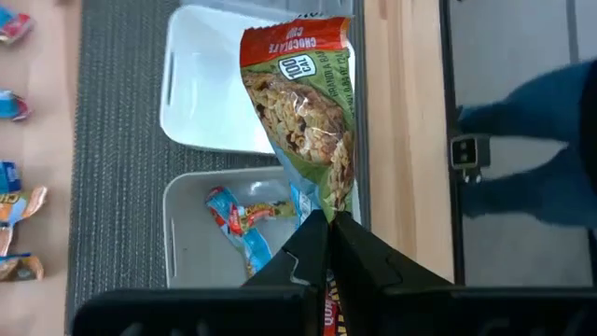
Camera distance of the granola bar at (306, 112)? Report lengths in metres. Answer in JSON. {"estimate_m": 0.092}
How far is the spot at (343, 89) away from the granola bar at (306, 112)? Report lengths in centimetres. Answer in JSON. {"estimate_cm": 1.4}
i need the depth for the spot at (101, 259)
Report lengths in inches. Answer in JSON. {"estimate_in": 12.7}
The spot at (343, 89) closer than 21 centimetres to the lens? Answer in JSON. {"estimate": true}
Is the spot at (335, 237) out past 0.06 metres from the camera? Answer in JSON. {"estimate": true}
